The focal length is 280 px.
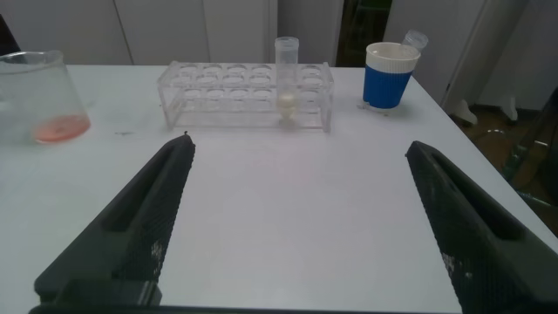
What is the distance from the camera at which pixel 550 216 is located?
1.141 metres

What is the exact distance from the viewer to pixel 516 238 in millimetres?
76

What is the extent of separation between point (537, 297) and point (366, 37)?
301.9 cm

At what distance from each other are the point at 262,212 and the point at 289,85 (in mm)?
181

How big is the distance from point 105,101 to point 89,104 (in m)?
0.025

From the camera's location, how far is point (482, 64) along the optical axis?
1.552 meters

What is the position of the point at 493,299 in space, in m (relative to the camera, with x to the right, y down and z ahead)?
(0.055, 0.035, 0.071)

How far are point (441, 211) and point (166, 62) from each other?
59.59 inches

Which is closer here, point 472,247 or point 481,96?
point 472,247

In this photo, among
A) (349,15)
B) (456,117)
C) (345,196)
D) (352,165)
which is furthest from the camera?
(349,15)

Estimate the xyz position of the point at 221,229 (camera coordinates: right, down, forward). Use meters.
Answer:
(-0.055, 0.069, 0.281)

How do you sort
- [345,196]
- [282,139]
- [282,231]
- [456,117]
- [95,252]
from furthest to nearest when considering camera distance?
[456,117] > [282,139] > [345,196] > [282,231] > [95,252]

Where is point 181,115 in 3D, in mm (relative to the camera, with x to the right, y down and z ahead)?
(-146, -68, 432)

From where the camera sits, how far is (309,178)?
337 mm

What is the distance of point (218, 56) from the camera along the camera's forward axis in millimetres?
1309

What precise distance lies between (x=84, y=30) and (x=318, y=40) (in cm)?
102.4

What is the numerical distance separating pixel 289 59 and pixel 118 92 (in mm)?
334

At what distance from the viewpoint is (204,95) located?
15.44 inches

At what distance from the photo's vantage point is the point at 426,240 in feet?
0.892

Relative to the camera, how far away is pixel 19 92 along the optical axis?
0.338 meters

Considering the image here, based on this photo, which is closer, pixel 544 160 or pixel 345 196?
pixel 345 196

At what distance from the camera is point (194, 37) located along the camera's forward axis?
1.304 meters
